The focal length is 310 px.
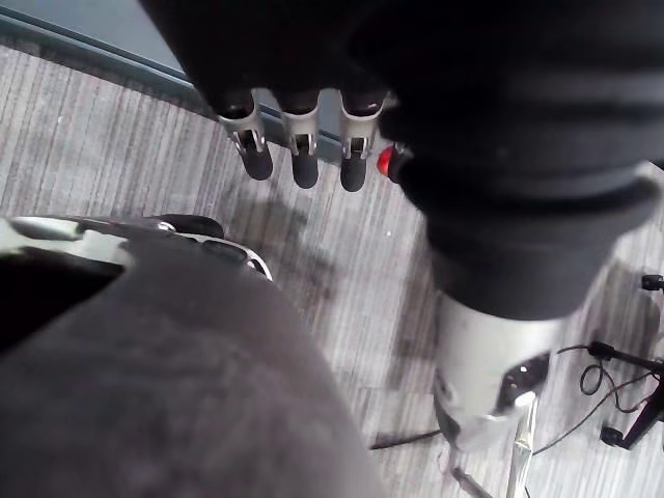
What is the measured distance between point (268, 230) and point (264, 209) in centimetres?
4.0

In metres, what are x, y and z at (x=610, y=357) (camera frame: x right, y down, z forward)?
(0.718, 0.267, 0.842)

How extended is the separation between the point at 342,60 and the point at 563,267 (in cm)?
6.5

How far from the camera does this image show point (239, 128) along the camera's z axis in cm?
13.3

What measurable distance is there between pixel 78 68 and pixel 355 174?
56.1cm

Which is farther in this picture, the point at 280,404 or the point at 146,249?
the point at 146,249

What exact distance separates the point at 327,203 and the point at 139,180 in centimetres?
31.6

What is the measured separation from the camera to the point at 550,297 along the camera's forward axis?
0.071 m

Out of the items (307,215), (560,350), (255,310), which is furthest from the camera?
(560,350)

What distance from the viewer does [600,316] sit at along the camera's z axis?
0.840m

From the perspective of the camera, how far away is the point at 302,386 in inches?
3.79

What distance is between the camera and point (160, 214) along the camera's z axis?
525 millimetres

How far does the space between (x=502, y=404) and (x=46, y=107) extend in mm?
674

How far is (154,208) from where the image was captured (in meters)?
0.522

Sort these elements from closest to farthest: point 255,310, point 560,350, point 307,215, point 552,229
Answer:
point 552,229, point 255,310, point 307,215, point 560,350

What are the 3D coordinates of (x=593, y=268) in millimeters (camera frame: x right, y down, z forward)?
(54, 2, 68)

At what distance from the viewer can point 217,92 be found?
0.307ft

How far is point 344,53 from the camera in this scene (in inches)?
2.61

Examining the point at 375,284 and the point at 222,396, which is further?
the point at 375,284

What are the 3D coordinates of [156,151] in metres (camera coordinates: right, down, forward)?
(-0.305, -0.174, 0.518)

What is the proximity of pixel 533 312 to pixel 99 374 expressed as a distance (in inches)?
4.04

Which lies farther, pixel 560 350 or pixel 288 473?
pixel 560 350

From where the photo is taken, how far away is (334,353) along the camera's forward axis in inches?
24.61
